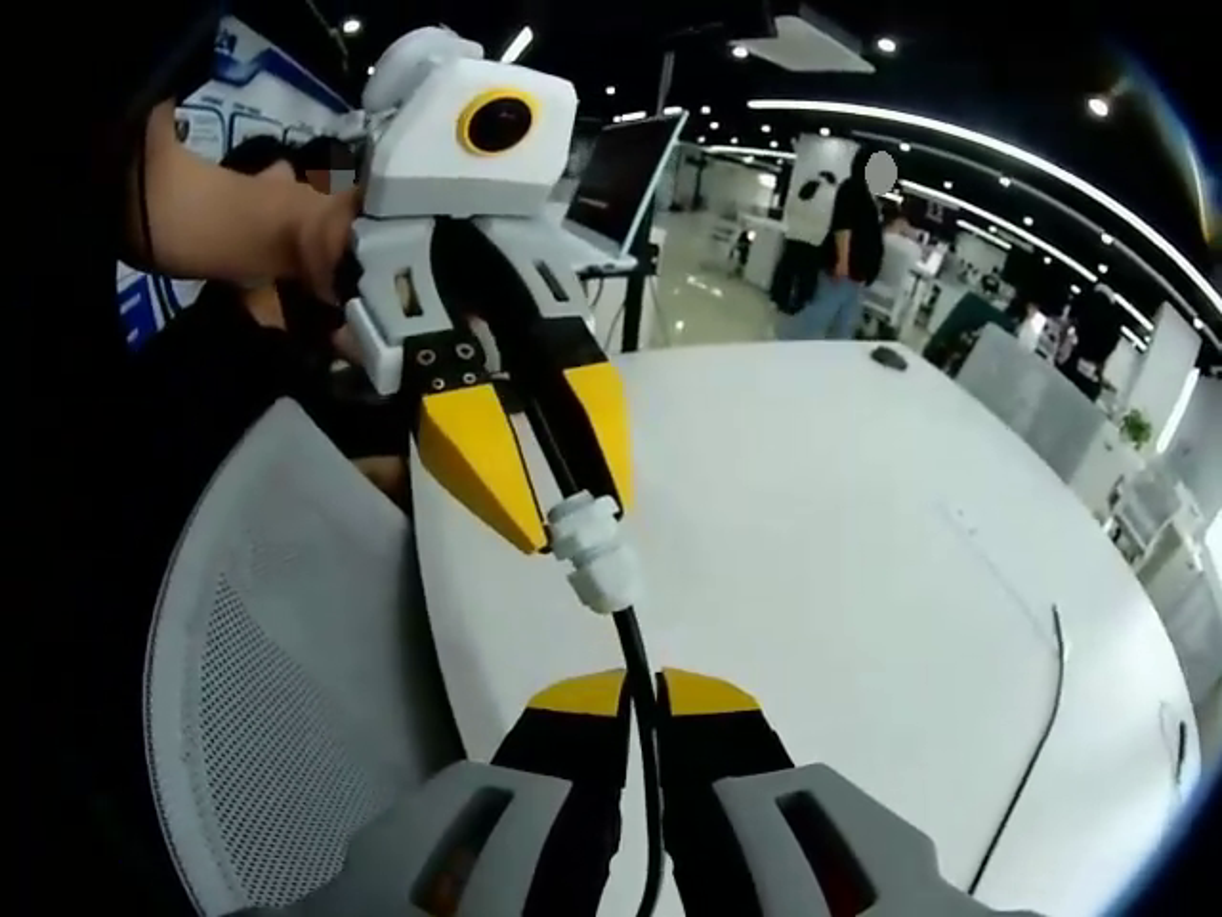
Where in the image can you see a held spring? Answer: Not in this picture
